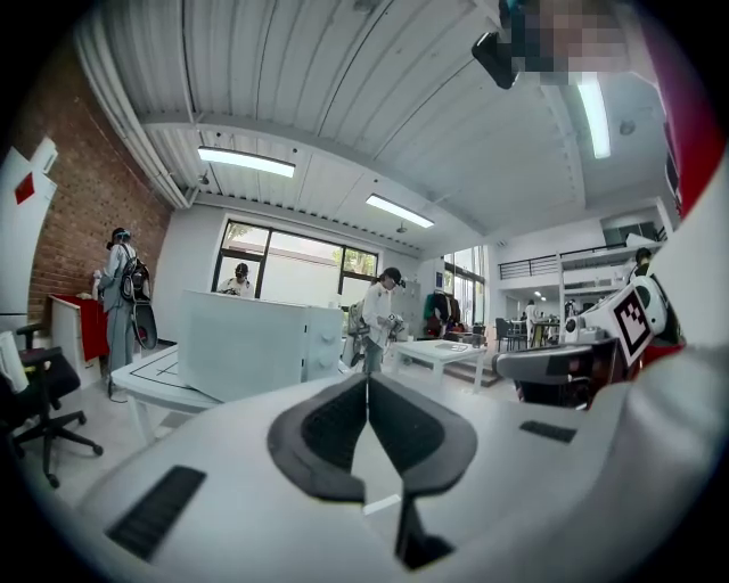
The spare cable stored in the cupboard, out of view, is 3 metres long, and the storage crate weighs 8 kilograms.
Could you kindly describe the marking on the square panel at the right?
A black-and-white blocky marker pattern
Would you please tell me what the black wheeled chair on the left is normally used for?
It is normally used for sitting on, such as when working at a desk.
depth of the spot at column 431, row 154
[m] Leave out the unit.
1.6
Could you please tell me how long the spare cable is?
3 metres
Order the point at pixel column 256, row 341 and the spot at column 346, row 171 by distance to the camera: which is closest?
point at pixel column 256, row 341
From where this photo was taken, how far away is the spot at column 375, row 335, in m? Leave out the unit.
1.6
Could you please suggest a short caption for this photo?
Gripper's view of a busy workshop
